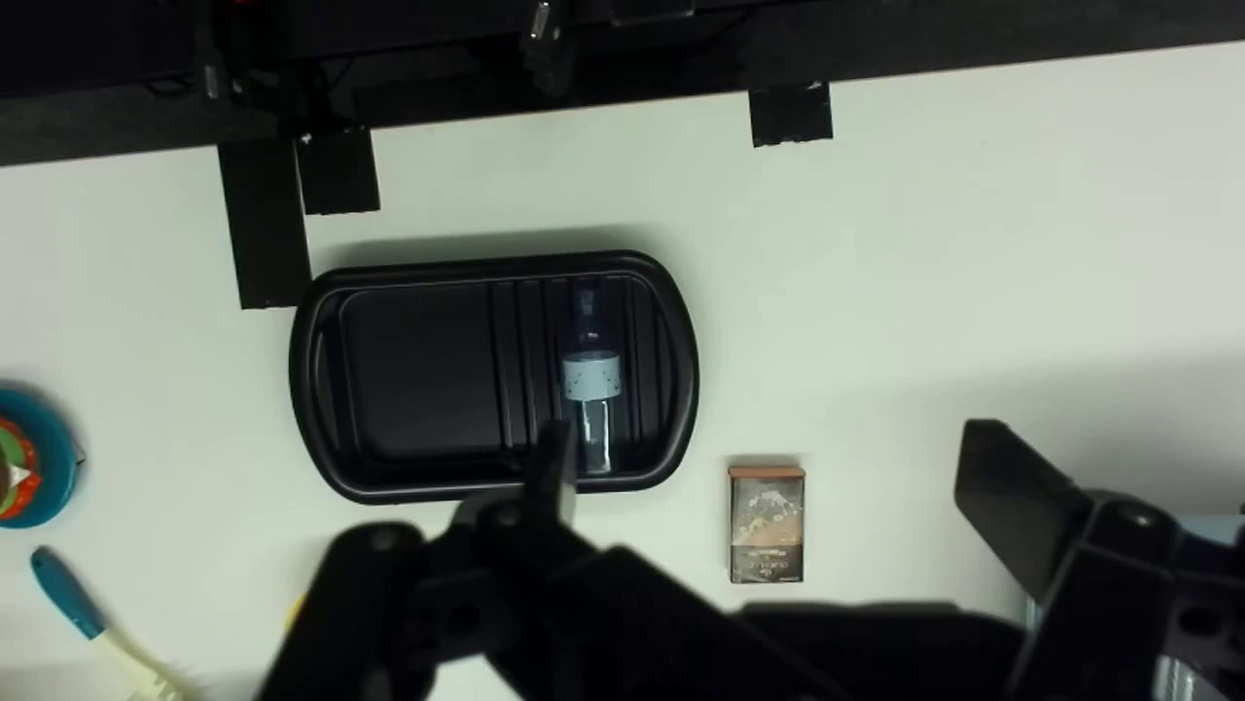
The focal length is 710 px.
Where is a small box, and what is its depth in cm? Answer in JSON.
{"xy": [766, 526], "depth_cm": 47.3}
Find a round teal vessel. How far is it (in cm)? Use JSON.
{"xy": [59, 466], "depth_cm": 48.1}
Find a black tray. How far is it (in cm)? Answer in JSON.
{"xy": [423, 370], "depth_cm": 47.6}
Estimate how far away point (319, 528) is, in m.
0.50
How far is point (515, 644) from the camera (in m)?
0.12
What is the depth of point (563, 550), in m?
0.10
